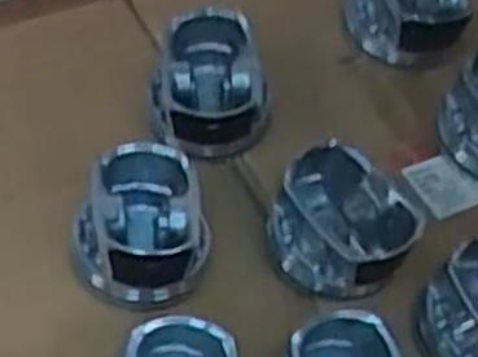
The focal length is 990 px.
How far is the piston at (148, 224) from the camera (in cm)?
54.1
